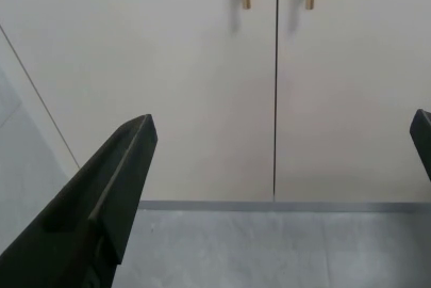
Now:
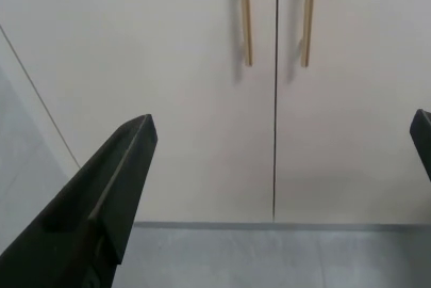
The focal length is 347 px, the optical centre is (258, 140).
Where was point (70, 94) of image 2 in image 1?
[49, 50]
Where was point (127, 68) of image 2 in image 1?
[110, 17]
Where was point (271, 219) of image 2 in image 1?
[272, 198]
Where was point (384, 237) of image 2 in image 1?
[391, 218]
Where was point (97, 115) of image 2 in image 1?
[79, 75]
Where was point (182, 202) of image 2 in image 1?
[175, 177]
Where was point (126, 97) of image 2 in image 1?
[110, 53]
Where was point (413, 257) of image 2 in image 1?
[423, 239]
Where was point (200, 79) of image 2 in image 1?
[192, 30]
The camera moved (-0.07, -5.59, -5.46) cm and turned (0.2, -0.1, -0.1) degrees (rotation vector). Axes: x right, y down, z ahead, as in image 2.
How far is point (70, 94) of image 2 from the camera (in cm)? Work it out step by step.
Match in image 1: (49, 50)
Lens distortion: small
Corrected for the turn = (49, 50) rotated by (-0.2, 0.1, 0.1) degrees = (50, 51)
Shift in y = 51 - 94 = -43 px
Pixels from centre = 51 - 140 = -89 px
Depth = (focal length * move down - pixels from centre * move ahead) / shift = (347 * (-5.59) - (-89) * (-5.46)) / (-43) = (-1939.73 - 485.94) / (-43) = -2425.67 / (-43) = 56.4 cm
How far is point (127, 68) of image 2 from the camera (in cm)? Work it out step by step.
Match in image 1: (110, 17)
Lens distortion: small
Corrected for the turn = (110, 17) rotated by (-0.2, 0.1, 0.1) degrees = (111, 18)
Shift in y = 18 - 68 = -50 px
Pixels from centre = 18 - 140 = -122 px
Depth = (focal length * move down - pixels from centre * move ahead) / shift = (347 * (-5.59) - (-122) * (-5.46)) / (-50) = (-1939.73 - 666.12) / (-50) = -2605.85 / (-50) = 52.1 cm
